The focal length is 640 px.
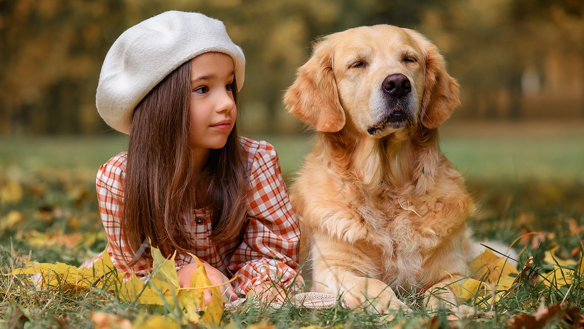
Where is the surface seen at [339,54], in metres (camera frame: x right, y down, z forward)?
(0.21, -0.49, 2.85)

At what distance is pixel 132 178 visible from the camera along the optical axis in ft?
8.50

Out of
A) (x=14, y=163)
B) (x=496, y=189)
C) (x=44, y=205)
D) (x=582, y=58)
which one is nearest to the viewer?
(x=44, y=205)

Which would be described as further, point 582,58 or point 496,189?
point 582,58

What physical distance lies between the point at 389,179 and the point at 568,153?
1195cm

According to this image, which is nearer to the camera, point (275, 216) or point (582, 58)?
point (275, 216)

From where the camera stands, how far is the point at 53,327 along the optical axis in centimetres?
194

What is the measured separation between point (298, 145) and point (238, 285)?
11563 millimetres

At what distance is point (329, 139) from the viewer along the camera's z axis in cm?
290

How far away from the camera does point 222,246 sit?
2927mm

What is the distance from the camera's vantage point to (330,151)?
9.48 ft

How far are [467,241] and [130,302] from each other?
1.60 meters

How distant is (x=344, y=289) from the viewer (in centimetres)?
246

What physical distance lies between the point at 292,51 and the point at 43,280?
46.2ft

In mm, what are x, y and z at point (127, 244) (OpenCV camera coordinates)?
(-682, 330, 2616)

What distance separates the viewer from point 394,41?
109 inches

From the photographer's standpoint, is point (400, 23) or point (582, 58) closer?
point (400, 23)

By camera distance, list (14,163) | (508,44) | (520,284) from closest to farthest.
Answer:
(520,284)
(14,163)
(508,44)

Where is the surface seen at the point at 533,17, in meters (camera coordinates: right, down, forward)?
(2.81, -1.71, 7.51)

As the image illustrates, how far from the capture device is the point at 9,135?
20904 millimetres

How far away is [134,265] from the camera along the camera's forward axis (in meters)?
2.65

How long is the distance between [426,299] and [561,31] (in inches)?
927

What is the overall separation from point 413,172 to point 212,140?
34.7 inches
